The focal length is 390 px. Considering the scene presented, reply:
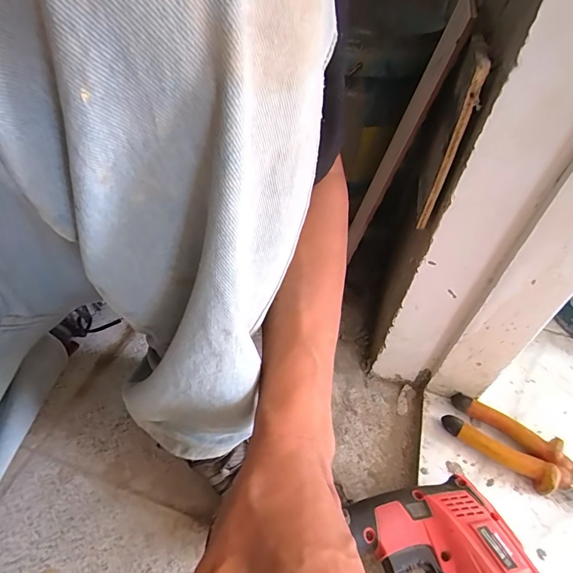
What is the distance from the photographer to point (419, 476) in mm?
427

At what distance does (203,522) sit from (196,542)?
0.018 metres

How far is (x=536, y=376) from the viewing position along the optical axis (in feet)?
1.728

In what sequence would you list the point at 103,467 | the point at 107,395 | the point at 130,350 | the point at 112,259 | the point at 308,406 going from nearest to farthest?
the point at 112,259, the point at 308,406, the point at 103,467, the point at 107,395, the point at 130,350

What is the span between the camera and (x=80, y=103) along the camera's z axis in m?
0.110

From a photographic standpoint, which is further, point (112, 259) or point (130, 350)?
point (130, 350)

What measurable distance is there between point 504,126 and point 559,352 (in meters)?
0.424

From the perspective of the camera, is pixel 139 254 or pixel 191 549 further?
pixel 191 549

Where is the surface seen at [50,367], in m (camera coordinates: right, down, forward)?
(-0.276, 0.094, 0.459)

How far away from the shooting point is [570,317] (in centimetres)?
57.1

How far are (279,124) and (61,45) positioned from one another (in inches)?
2.58

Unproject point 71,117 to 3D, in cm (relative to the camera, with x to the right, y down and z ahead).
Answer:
(-6.2, -4.9, 11.3)

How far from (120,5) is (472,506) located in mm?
431

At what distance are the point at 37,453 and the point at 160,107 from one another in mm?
450

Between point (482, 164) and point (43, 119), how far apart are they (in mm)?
289

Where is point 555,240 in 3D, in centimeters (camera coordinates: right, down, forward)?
(22.4, -3.8, 32.8)

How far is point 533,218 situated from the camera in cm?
32.0

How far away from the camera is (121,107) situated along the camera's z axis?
114 mm

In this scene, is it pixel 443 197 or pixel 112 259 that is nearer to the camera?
pixel 112 259

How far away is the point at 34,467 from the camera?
1.357ft

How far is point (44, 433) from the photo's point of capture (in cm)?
43.9

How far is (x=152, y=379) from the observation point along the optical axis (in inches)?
9.61

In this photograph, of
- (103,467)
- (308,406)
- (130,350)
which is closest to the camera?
(308,406)
